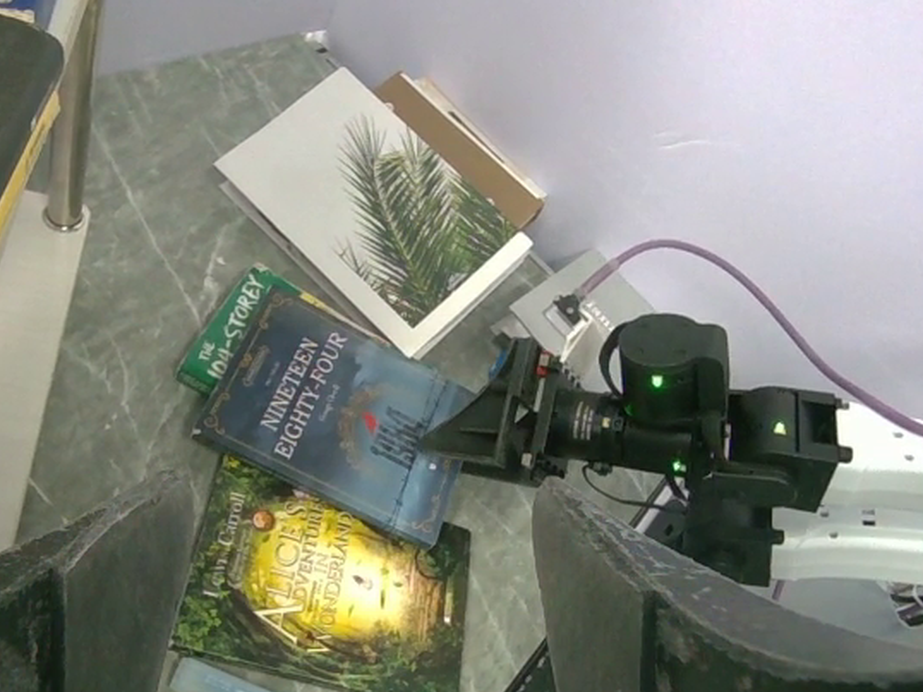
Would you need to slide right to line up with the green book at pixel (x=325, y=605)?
No

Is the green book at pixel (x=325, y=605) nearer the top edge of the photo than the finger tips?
No

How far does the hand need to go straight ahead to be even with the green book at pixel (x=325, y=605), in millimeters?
147 mm

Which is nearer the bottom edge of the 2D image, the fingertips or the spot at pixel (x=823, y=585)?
The spot at pixel (x=823, y=585)

